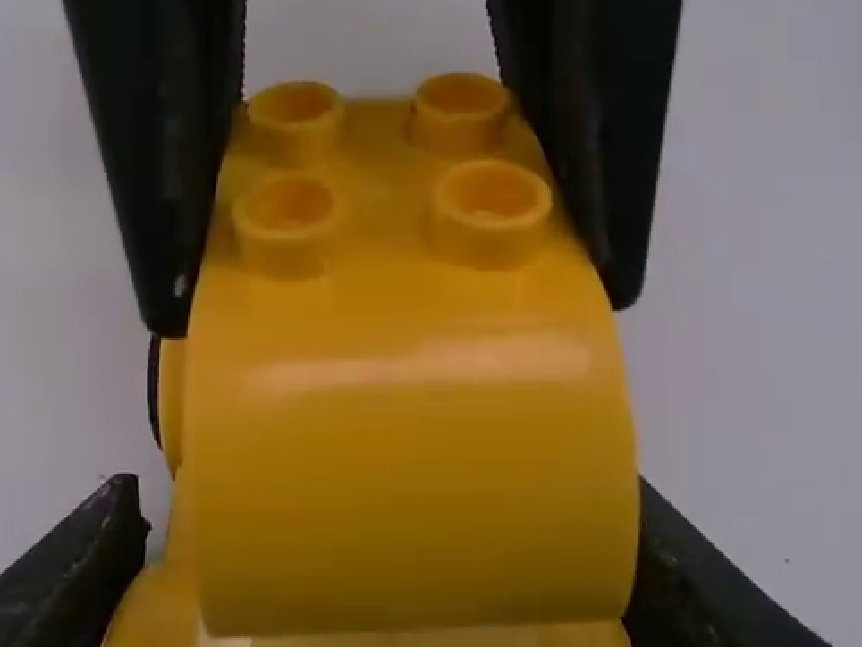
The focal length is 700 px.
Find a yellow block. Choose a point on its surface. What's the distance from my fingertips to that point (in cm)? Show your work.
Where the fingertips would meet: pixel (349, 519), depth ≈ 9.5 cm
Yellow block: pixel (405, 424), depth ≈ 5.5 cm
Forward = object depth - fingertip depth = 5.5 - 9.5 = -4.0 cm
Right of the fingertips ≈ 0.4 cm
Down from the fingertips ≈ -2.2 cm
Straight-line distance = sqrt(forward^2 + right^2 + down^2) = sqrt((-4.0)^2 + 0.4^2 + (-2.2)^2) = 4.6 cm
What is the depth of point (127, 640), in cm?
6.8
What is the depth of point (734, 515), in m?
0.109
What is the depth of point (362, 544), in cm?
5.5
